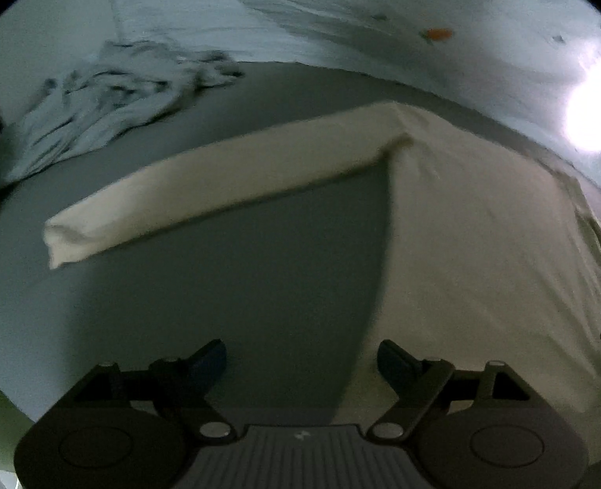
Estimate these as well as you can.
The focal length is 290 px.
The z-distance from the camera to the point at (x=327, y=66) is 54.4 cm.
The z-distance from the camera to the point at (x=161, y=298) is 19.5 cm.
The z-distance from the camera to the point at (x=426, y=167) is 31.4 cm.
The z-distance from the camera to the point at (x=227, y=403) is 15.2 cm.
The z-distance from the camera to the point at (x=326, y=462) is 4.6 cm.
